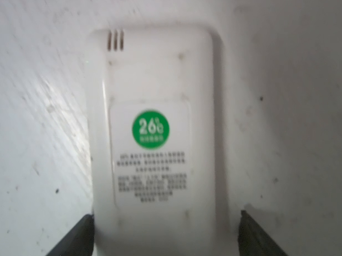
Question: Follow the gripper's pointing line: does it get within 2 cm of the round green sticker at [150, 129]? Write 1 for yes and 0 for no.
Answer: 0

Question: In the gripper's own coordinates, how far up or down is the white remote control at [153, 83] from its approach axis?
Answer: up: 6.5 cm

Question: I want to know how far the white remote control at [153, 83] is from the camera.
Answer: approximately 7.5 cm

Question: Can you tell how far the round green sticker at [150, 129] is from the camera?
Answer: approximately 7.6 cm

